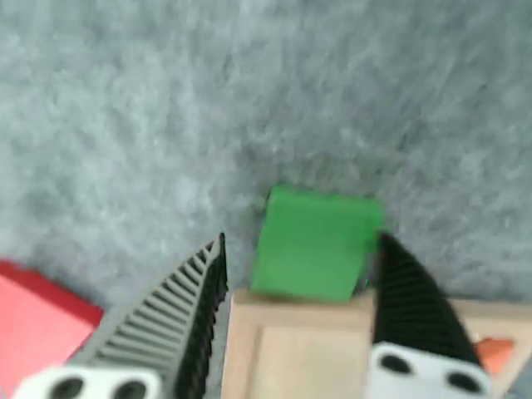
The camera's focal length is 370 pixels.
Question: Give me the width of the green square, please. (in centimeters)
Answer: Approx. 3.7 cm

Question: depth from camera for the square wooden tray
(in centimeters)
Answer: Approx. 15.5 cm

